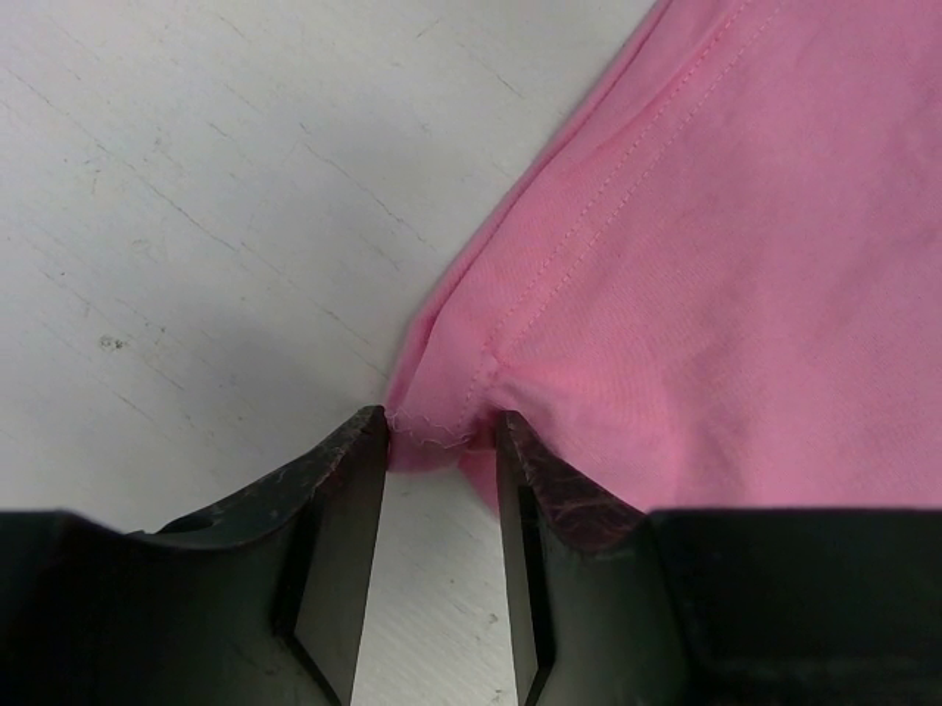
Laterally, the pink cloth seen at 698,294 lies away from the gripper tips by 67 mm right.
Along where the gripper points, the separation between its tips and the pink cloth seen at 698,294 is 26 mm.
